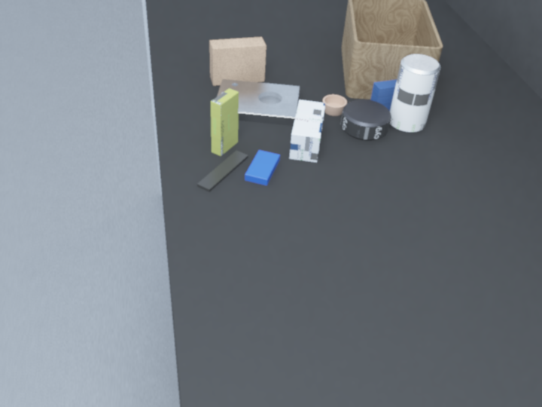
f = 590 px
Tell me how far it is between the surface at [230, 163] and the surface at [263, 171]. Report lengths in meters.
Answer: 0.06
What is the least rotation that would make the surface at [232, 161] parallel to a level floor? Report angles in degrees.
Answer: 1
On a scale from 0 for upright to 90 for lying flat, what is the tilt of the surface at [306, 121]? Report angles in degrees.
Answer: 90
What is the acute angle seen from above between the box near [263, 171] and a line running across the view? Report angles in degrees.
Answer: 73
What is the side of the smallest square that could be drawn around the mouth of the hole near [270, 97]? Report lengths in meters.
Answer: 0.04
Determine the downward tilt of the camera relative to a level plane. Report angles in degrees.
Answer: 42
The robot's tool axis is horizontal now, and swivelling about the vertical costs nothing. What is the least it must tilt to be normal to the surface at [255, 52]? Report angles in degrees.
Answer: 0
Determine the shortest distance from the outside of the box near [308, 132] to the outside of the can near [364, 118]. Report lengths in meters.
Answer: 0.03
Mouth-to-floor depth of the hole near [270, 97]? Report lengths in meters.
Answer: 0.01
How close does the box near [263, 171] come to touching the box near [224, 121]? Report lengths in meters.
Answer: 0.05
